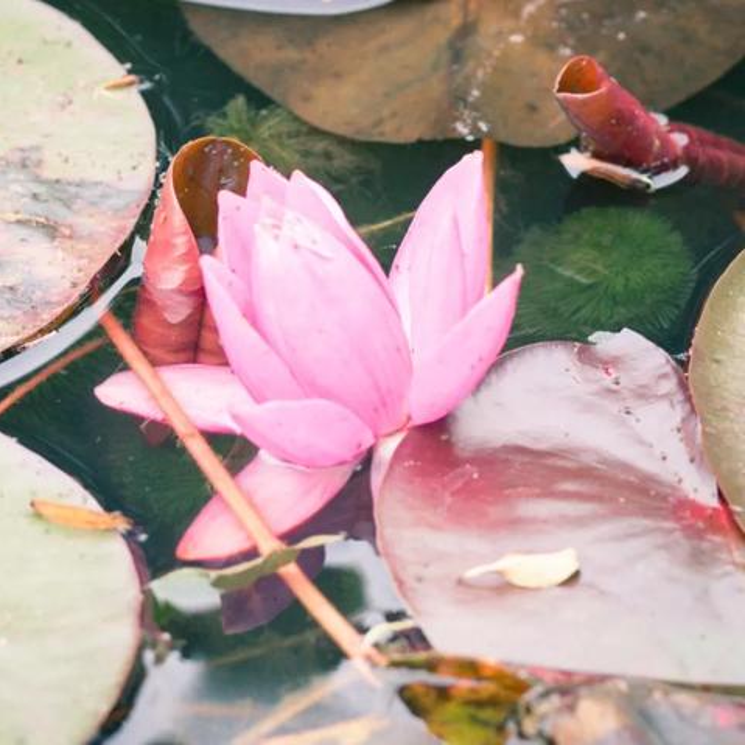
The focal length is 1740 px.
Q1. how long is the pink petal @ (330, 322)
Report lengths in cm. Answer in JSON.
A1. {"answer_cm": 6}

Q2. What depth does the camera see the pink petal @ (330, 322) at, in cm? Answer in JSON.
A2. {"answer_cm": 45}

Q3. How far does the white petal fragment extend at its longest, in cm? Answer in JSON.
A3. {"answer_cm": 3}

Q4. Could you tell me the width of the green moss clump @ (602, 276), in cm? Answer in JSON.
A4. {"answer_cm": 6}

